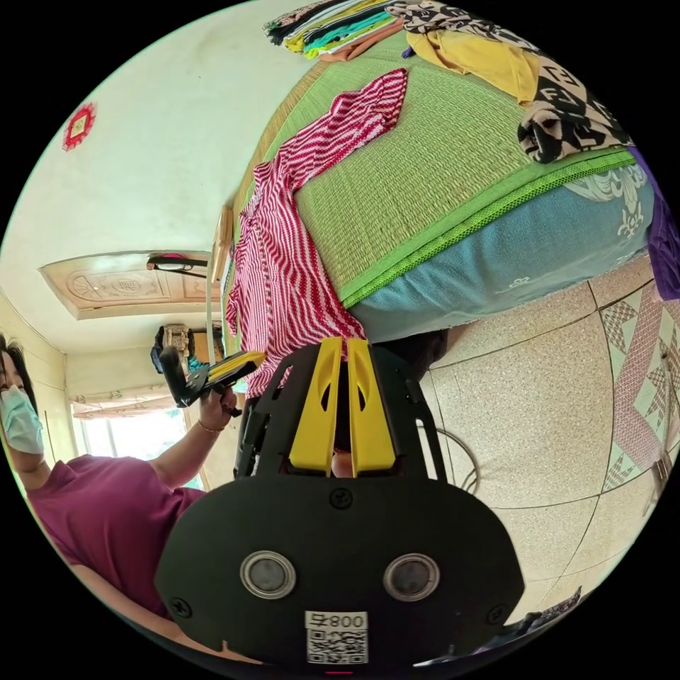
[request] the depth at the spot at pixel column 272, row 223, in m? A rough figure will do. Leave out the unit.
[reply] 0.42
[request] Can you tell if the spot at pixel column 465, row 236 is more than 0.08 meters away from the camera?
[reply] yes
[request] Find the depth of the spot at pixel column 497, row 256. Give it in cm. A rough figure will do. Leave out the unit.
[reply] 12
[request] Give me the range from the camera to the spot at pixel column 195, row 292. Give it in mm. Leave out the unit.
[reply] 1705
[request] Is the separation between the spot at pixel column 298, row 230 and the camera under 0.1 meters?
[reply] no
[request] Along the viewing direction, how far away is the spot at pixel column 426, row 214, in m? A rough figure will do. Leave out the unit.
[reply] 0.14
